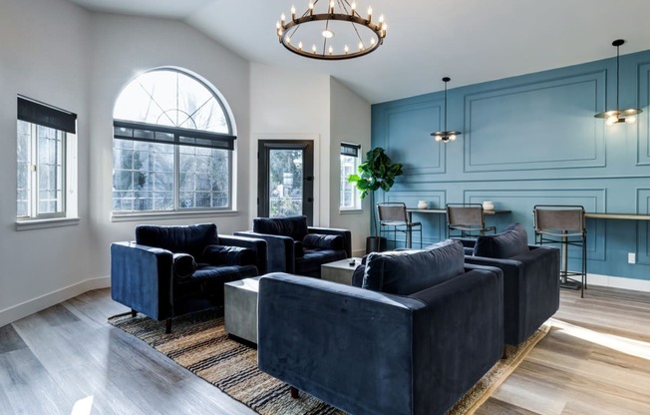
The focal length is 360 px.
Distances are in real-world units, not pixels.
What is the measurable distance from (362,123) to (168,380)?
209 inches

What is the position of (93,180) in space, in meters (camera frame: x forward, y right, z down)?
(4.15, -2.64, -0.31)

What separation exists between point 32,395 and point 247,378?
3.68 feet

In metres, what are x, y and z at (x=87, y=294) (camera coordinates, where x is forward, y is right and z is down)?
(3.90, -2.55, 0.93)

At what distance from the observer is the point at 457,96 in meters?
5.72

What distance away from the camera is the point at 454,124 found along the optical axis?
5758 mm

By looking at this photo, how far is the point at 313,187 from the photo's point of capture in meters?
5.73

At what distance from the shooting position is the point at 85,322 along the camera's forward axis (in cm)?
304

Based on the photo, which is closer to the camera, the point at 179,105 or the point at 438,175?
the point at 179,105

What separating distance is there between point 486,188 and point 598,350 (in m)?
3.20

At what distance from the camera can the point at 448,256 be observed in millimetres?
1907

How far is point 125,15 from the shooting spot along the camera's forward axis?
4.32 m

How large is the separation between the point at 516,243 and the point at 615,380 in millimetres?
966

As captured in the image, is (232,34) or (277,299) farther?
(232,34)

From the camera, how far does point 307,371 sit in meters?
1.70

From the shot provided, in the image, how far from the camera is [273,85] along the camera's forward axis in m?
5.66

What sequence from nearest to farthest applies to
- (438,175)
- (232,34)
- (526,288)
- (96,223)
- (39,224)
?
(526,288) < (39,224) < (96,223) < (232,34) < (438,175)

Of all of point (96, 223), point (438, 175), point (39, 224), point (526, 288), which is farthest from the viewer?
point (438, 175)

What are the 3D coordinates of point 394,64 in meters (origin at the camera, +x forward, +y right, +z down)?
(5.25, 1.00, -2.06)

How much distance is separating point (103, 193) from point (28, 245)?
1083 mm

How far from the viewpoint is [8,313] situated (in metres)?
3.02

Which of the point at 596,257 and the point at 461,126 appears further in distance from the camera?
the point at 461,126

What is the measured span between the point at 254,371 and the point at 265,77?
4626 millimetres
